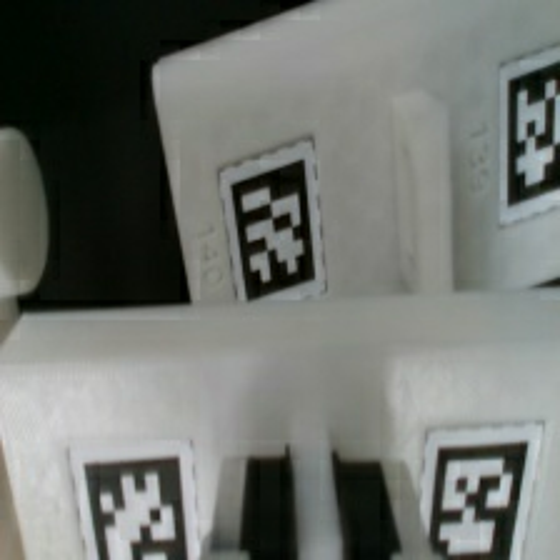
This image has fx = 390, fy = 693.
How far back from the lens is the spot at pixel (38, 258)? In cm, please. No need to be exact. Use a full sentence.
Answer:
In this image, the depth of the spot at pixel (38, 258) is roughly 9 cm.
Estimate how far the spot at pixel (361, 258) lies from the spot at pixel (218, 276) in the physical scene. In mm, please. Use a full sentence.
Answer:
As the crow flies, the spot at pixel (218, 276) to the spot at pixel (361, 258) is 40 mm.
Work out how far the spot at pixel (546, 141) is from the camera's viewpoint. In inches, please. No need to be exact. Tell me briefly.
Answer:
The spot at pixel (546, 141) sits 4 in from the camera.
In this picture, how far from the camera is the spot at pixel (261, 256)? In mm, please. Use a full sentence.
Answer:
Along the camera's viewing axis, the spot at pixel (261, 256) is 110 mm out.
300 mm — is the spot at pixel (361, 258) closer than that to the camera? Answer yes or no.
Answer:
Yes
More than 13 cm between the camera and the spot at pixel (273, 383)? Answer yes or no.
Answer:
No
